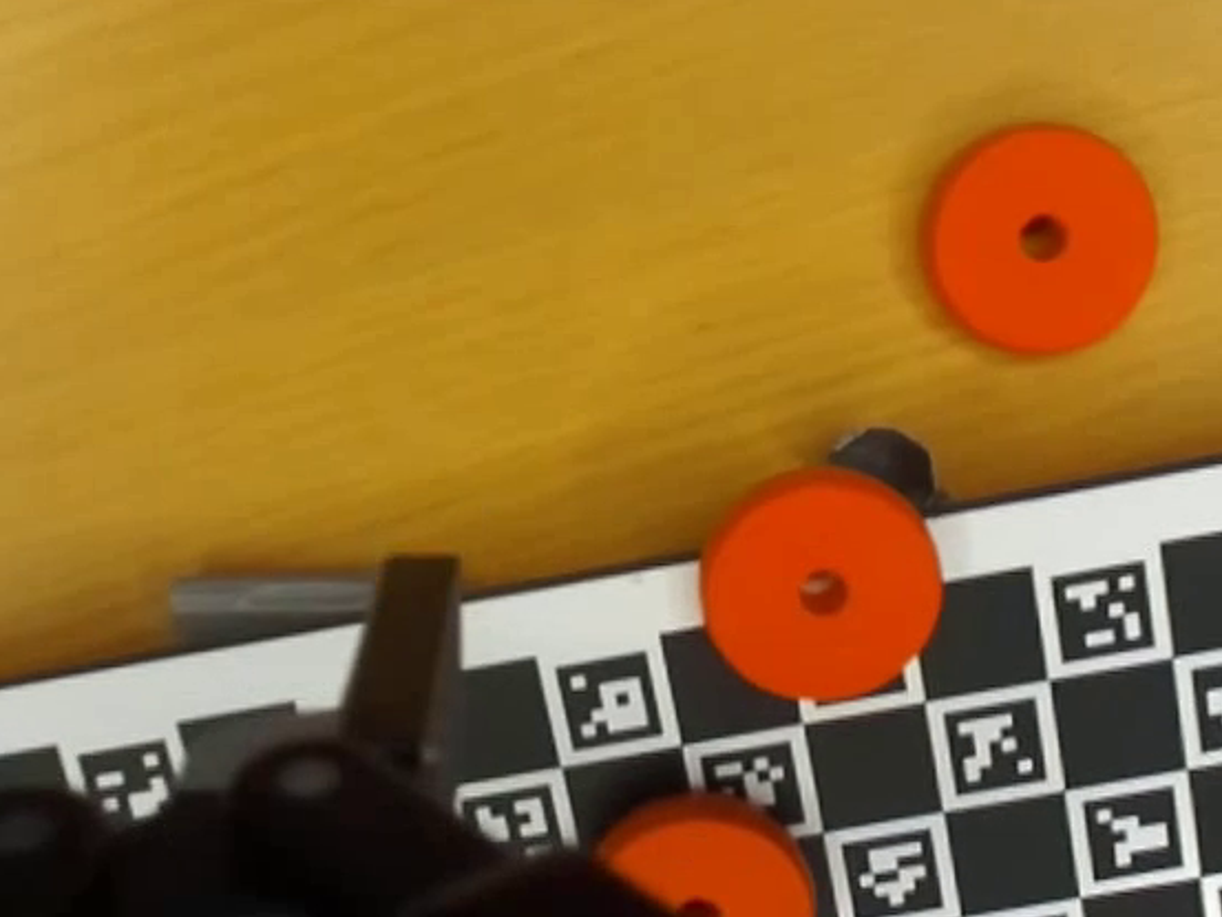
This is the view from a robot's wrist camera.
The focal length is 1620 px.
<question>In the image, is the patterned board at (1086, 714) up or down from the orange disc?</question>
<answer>Down.</answer>
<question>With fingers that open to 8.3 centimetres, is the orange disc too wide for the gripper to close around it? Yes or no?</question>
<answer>No.</answer>
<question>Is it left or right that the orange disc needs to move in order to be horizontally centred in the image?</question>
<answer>Left.</answer>
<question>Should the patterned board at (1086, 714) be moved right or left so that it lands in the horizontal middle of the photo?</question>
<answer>Left.</answer>
